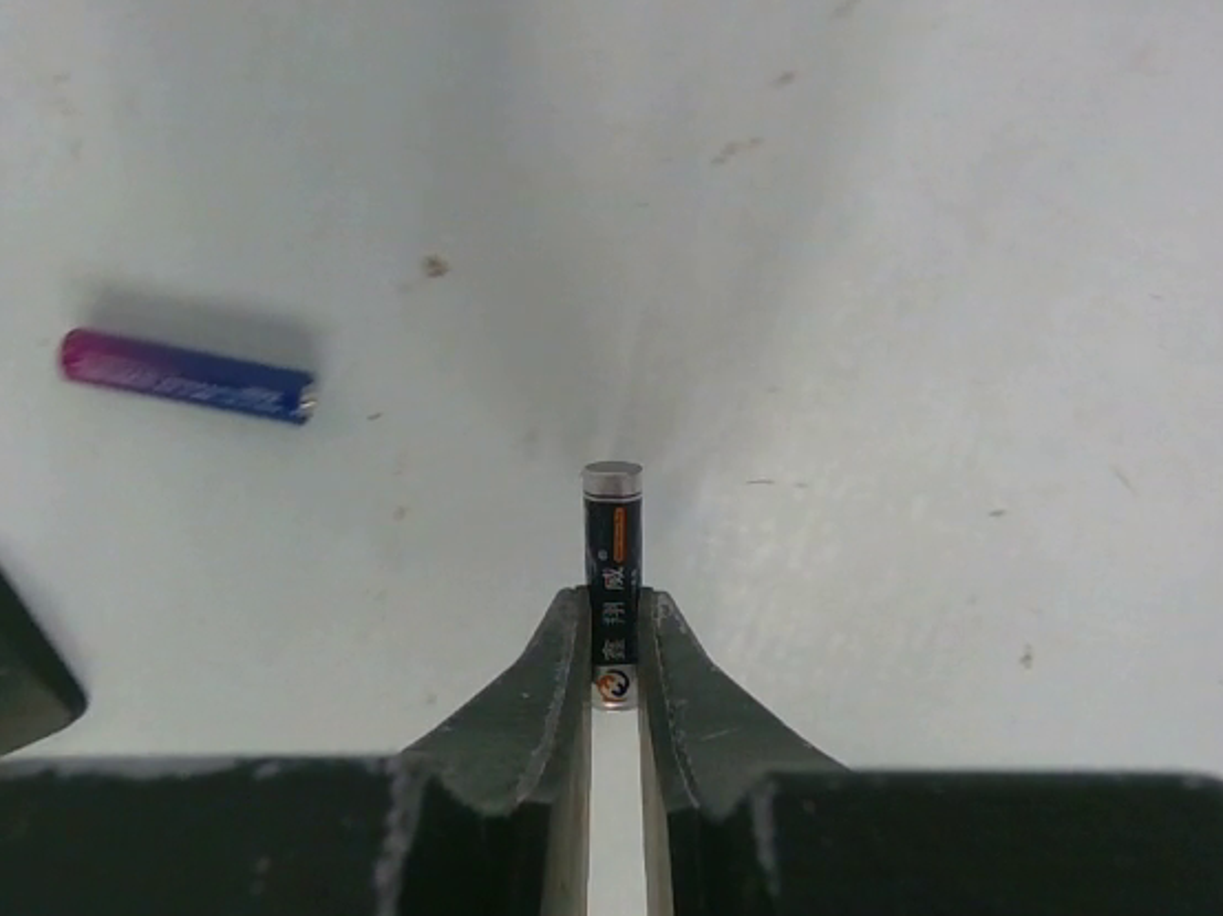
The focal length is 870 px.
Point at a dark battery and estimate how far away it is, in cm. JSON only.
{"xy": [610, 533], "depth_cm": 14.2}
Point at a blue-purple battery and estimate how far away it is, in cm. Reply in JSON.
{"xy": [186, 376], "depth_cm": 15.2}
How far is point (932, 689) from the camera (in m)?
0.18
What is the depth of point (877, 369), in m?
0.17
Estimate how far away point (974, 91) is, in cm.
15.4
